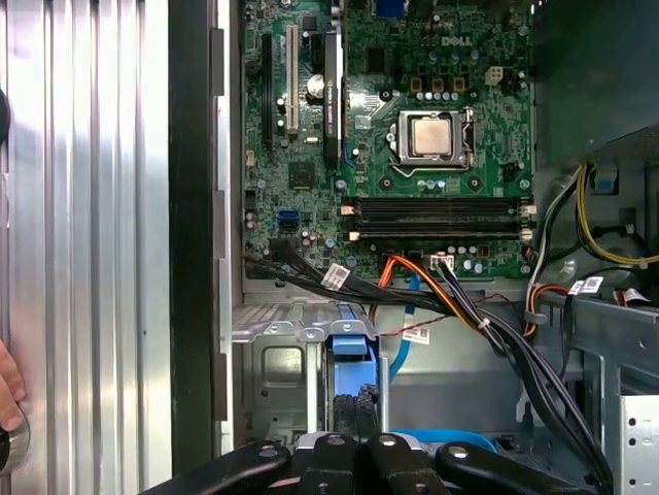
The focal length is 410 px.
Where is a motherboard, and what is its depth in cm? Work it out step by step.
Location: (387, 107)
Endpoints: (244, 139), (530, 139)
Span in pixels = 530 − 244 = 286 px
Real span ≈ 24.2 cm
Distance from the camera = focal length × real span ÷ span in pixels = 410 × 24.2 ÷ 286 = 34.7 cm
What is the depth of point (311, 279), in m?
0.28
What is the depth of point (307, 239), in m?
0.33
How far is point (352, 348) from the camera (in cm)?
19.8
